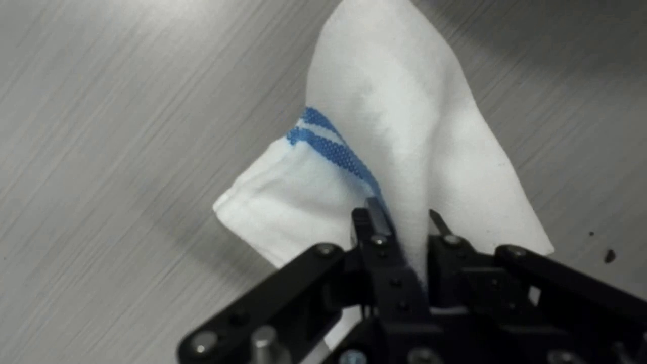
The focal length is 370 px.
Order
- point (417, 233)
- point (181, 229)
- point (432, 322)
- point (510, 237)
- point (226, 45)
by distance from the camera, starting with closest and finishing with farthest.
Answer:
point (432, 322) → point (417, 233) → point (510, 237) → point (226, 45) → point (181, 229)

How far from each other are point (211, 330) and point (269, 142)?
13.4cm

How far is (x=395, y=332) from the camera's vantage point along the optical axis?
0.260 ft

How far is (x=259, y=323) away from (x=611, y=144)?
8.72 inches

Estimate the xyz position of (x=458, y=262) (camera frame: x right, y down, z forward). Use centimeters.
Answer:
(4.3, 2.5, 11.8)

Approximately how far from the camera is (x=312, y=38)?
19.5cm

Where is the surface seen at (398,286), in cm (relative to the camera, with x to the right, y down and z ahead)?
(1.9, 2.7, 9.6)

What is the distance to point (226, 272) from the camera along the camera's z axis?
22.4 cm

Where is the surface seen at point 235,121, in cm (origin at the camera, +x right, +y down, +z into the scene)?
(-4.9, -3.4, 20.4)

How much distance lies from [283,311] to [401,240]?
58 mm

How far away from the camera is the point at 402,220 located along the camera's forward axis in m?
0.13

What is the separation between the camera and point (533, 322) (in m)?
0.09

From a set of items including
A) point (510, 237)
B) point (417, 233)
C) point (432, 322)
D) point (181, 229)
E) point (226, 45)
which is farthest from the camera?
point (181, 229)

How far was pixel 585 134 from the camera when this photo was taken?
0.21 meters

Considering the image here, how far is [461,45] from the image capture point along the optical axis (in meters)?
0.20

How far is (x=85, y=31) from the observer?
193mm

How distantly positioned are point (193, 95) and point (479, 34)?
0.511ft

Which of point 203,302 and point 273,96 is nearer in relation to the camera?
point 273,96

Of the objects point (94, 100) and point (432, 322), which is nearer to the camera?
point (432, 322)

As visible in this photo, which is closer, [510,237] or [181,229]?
[510,237]

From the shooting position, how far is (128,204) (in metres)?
0.21

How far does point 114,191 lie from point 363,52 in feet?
0.53

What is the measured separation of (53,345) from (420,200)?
0.25 metres
